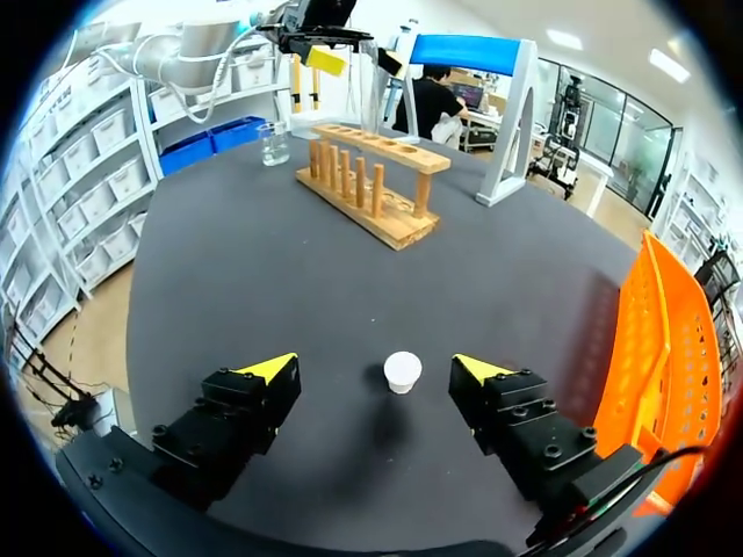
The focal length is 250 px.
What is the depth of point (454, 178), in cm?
39.0
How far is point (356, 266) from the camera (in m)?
0.229
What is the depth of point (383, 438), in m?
0.124
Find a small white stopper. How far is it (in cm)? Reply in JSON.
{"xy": [403, 373], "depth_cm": 13.0}
